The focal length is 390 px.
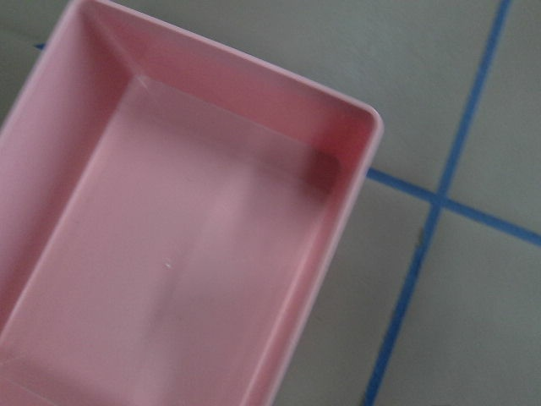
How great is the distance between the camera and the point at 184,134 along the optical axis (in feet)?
1.23

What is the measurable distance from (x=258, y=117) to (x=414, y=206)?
0.545ft

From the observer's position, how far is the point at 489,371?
13.24 inches

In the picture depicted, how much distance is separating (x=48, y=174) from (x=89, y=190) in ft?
0.14

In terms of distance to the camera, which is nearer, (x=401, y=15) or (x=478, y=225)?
(x=478, y=225)

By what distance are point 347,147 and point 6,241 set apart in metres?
0.29

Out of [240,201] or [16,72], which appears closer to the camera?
[240,201]

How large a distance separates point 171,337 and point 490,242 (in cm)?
30.0

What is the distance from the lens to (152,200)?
1.202 ft

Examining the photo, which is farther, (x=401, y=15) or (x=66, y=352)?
(x=401, y=15)

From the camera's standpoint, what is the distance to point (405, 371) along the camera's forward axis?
33.9 centimetres

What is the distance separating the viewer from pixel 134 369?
1.130 ft

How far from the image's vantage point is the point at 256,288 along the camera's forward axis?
35.2cm

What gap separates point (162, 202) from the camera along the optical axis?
36.6cm

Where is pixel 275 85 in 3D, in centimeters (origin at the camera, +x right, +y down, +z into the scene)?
(0.3, -8.7, 29.2)

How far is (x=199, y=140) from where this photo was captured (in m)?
0.38

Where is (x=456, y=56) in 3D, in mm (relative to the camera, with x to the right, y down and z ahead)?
(181, -142, 382)

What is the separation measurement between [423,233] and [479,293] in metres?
0.07

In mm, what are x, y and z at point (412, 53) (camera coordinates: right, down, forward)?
(139, -145, 384)

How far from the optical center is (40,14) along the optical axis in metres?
0.41

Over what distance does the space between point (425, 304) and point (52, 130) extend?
348mm
